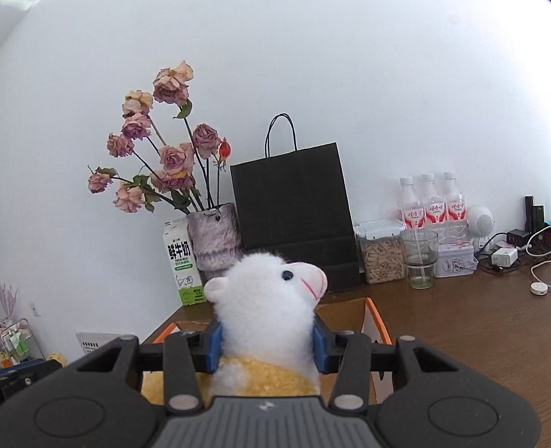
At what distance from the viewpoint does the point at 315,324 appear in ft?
0.385

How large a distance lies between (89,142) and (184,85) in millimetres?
631

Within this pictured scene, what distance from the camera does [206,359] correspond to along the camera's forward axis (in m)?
0.090

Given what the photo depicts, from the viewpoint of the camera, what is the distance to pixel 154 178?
0.677m

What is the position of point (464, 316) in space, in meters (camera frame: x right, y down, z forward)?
(0.322, 0.145, 0.377)

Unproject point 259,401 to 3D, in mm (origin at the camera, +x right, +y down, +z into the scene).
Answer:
(-3, 39, 53)

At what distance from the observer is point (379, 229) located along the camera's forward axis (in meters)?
0.591

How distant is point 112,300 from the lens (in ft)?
2.998

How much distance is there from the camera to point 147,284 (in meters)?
0.863

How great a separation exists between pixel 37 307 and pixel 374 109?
175.3 cm

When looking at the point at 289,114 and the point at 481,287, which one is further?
the point at 289,114

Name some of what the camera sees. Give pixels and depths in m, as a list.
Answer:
- lamb (267,305): 0.119 m
- box (346,309): 0.402 m

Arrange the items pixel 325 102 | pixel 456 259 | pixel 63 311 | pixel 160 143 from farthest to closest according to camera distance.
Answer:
pixel 63 311 → pixel 160 143 → pixel 325 102 → pixel 456 259

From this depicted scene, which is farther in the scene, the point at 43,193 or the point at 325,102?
the point at 43,193

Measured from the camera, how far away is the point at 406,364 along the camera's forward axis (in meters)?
0.067

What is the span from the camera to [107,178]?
24.30 inches

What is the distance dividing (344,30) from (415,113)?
0.291 metres

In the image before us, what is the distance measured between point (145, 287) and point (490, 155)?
1.148 meters
